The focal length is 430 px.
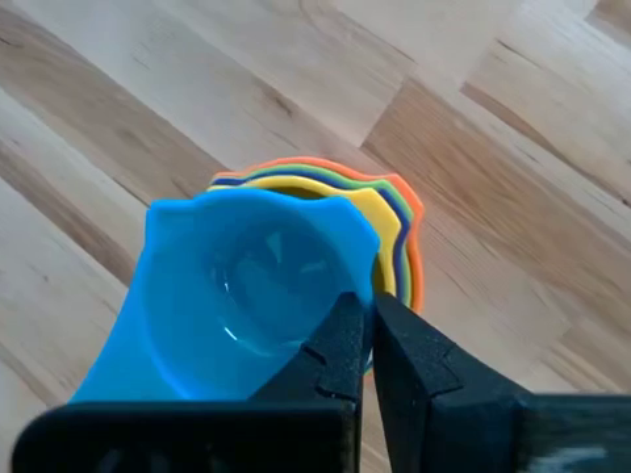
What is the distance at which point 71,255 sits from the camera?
0.245 meters

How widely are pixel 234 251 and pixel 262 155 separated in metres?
0.087

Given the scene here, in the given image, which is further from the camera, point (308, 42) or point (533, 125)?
point (308, 42)

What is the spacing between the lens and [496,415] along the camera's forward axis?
42mm

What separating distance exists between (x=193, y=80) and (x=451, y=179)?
0.133 meters

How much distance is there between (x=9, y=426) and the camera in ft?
0.899

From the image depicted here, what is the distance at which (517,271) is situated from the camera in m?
0.181

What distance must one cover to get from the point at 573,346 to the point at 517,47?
0.417 feet

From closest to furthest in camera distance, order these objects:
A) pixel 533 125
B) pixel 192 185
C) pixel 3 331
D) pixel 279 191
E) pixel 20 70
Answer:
pixel 279 191
pixel 533 125
pixel 192 185
pixel 20 70
pixel 3 331

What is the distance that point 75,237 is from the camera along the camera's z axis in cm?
24.3

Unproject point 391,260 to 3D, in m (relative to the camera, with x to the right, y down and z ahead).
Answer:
(0.023, 0.007, 0.131)

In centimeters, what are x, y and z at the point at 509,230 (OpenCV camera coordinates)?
(8.3, -0.2, 18.0)

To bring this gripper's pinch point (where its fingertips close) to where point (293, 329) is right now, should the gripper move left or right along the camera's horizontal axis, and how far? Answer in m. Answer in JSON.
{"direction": "left", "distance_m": 0.020}

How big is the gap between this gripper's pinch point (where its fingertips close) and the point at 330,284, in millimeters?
20

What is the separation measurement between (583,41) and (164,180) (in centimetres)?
19.9

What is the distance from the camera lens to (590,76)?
0.541 ft

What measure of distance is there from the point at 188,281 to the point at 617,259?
166 mm

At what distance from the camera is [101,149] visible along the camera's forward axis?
0.232 m

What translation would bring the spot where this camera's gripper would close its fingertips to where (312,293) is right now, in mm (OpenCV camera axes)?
(-15, -2, 20)

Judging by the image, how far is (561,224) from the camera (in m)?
0.174

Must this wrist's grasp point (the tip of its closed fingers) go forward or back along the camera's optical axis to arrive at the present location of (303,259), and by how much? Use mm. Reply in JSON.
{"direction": "forward", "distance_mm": 19}

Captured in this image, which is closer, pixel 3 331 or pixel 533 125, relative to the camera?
pixel 533 125

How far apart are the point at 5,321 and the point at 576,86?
33.0 centimetres

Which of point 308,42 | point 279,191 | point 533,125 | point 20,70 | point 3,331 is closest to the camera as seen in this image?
point 279,191

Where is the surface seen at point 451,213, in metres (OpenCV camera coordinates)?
(0.060, -0.010, 0.186)

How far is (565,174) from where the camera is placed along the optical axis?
6.75 inches

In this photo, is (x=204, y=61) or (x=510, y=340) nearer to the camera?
(x=510, y=340)
